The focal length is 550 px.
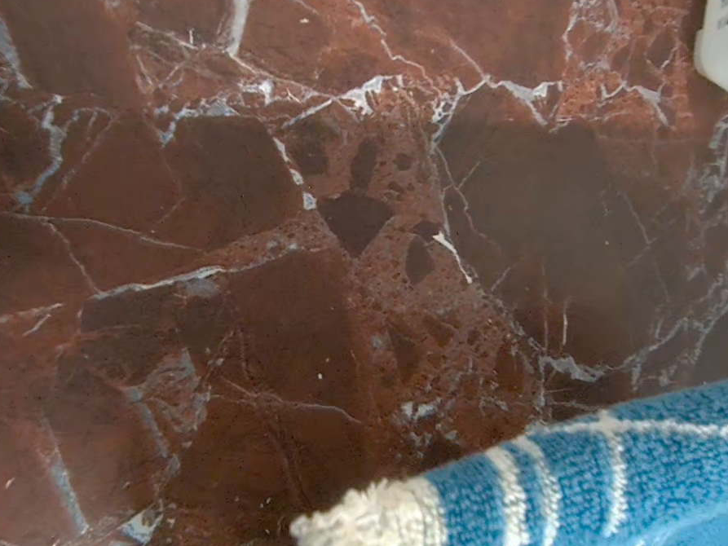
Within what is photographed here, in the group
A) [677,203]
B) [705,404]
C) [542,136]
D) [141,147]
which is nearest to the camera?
[705,404]

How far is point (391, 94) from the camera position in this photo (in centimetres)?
22.4

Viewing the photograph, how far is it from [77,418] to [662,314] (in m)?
0.286

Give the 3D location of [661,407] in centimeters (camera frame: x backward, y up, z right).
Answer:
(-14.5, -3.2, 7.5)

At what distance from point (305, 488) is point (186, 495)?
45mm

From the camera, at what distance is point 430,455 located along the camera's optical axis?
232mm

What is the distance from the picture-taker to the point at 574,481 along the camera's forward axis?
119 millimetres

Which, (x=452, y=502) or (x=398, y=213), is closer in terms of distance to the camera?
(x=452, y=502)

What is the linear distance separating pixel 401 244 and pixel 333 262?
1.24 inches

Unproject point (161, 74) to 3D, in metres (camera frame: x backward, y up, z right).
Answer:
(-0.181, 0.062, -0.068)

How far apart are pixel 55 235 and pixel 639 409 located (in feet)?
0.563

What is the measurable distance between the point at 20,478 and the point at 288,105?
5.74 inches

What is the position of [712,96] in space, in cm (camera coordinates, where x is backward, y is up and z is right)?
(-32.6, 9.2, 19.4)

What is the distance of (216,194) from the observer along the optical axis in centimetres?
18.9

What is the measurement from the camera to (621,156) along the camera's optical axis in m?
0.290

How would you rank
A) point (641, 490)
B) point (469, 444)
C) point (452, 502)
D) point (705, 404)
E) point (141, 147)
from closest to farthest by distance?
point (452, 502) → point (641, 490) → point (705, 404) → point (141, 147) → point (469, 444)

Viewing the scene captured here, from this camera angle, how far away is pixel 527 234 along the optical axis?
25.9cm

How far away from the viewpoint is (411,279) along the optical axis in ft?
0.748

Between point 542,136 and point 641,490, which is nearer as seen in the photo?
point 641,490

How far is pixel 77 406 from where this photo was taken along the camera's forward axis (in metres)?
0.167

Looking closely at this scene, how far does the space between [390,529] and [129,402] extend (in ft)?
0.372

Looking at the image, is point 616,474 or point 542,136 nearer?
point 616,474

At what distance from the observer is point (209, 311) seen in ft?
0.615
